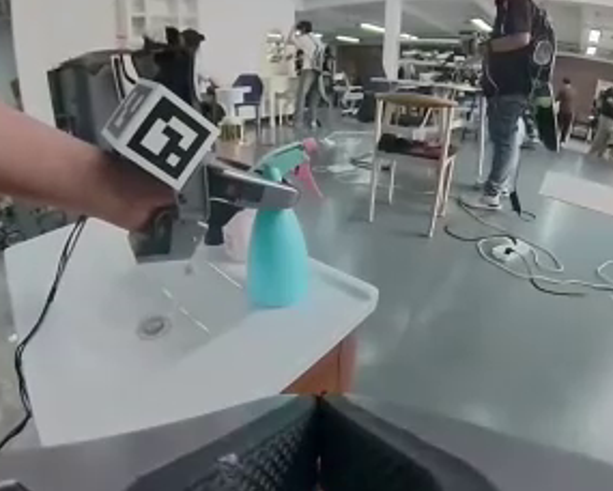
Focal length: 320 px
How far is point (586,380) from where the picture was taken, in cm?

84.3cm

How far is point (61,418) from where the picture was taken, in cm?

26.8cm

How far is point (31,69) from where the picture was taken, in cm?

259.3cm

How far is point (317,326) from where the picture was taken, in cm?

39.8cm

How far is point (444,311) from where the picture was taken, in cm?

119.5cm

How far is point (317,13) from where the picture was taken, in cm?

540.7cm

